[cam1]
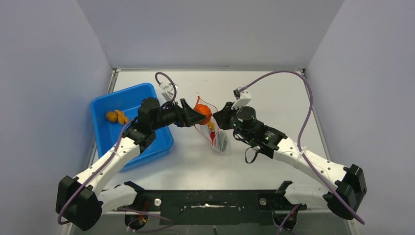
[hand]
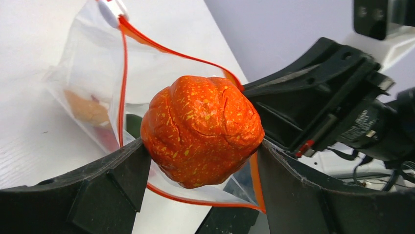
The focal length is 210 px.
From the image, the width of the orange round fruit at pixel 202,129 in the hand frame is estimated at 7 centimeters.
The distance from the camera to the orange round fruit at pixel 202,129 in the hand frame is 11 centimeters.
